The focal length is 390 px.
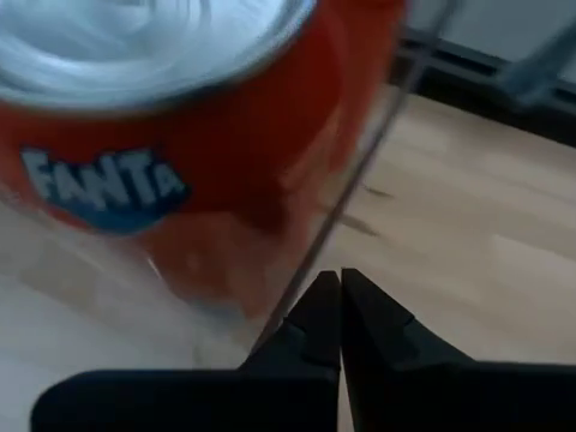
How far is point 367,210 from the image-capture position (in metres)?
0.184

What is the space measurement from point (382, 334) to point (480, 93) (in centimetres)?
18.0

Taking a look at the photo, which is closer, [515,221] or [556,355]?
[556,355]

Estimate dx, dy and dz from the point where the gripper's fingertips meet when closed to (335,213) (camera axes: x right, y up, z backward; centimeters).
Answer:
(1.0, 2.1, -7.5)

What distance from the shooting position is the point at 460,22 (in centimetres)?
23.5

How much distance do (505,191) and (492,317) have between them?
64 millimetres

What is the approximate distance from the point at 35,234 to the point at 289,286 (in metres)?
0.114

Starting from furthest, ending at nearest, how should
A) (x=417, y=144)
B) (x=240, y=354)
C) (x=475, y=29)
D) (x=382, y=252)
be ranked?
(x=475, y=29) > (x=417, y=144) > (x=382, y=252) > (x=240, y=354)

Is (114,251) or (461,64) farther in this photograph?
(461,64)

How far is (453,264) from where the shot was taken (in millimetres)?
176

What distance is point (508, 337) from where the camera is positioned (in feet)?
0.537

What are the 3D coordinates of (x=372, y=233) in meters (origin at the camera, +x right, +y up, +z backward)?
(0.039, -0.008, -0.180)

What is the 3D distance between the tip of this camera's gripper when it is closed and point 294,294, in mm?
61

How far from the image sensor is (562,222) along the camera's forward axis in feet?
0.612

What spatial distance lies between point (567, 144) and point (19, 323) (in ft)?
0.893

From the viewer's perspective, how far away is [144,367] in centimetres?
15.2

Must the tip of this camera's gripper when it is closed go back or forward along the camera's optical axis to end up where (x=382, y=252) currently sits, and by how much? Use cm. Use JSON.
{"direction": "forward", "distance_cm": 6.7}

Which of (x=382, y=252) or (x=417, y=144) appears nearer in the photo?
(x=382, y=252)

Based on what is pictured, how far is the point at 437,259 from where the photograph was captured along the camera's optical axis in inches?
6.94

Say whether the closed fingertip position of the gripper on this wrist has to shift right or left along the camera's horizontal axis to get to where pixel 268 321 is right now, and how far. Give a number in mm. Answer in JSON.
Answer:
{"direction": "left", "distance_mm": 20}

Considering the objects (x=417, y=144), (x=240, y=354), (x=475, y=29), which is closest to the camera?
(x=240, y=354)

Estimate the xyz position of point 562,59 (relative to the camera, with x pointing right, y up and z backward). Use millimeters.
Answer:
(138, 79, -194)

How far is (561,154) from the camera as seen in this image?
7.94 inches

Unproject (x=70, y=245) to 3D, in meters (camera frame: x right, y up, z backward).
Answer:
(-0.095, -0.013, -0.170)

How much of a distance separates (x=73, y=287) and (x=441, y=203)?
0.169 m

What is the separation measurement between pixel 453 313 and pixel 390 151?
0.272 feet

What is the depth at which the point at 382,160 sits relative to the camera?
195mm
